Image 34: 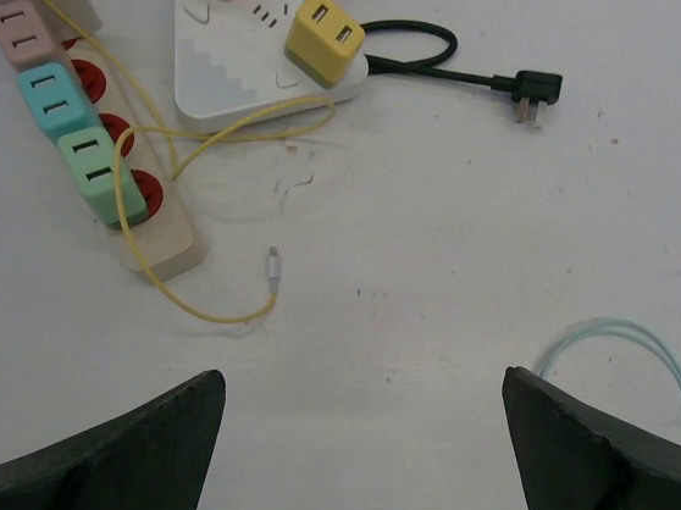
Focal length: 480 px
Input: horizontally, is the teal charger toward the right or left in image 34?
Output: left
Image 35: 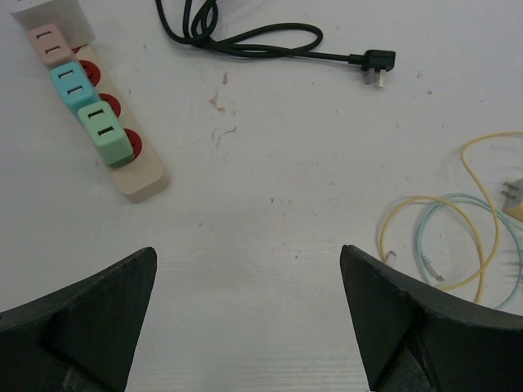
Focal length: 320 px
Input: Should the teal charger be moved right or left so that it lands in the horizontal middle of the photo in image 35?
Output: right
